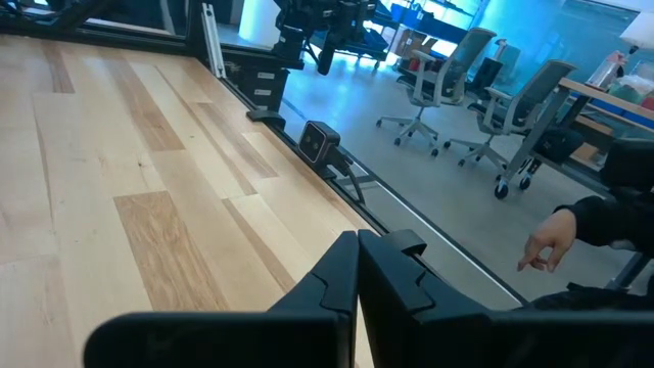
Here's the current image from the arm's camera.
1. What's the difference between how far point column 71, row 42 is and how far point column 211, row 159 is from the camera, in centimetres? Format: JSON
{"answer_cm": 17.0}
2. If I'm looking through this camera, how far away is point column 96, row 301, in centimetres? Format: JSON
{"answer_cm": 21.5}
3. When you look at this picture and think about how far things are from the camera, which would you say is nearer, point column 68, row 83 or point column 493, row 110? Format: JSON
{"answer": "point column 68, row 83"}
